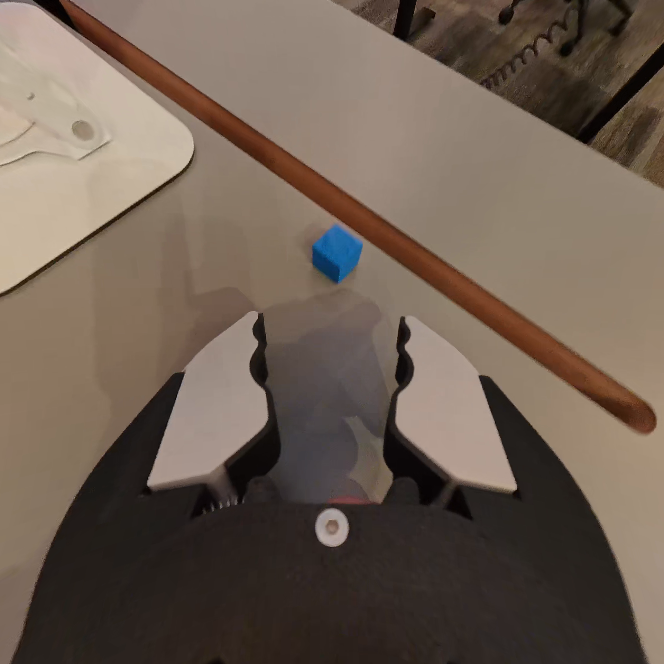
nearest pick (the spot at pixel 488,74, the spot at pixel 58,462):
the spot at pixel 58,462
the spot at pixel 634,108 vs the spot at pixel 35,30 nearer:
the spot at pixel 35,30
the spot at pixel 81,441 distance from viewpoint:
13.5 cm
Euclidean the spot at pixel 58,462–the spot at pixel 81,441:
1.2 cm
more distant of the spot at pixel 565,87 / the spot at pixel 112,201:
the spot at pixel 565,87
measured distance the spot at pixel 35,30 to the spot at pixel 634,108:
231.5 cm
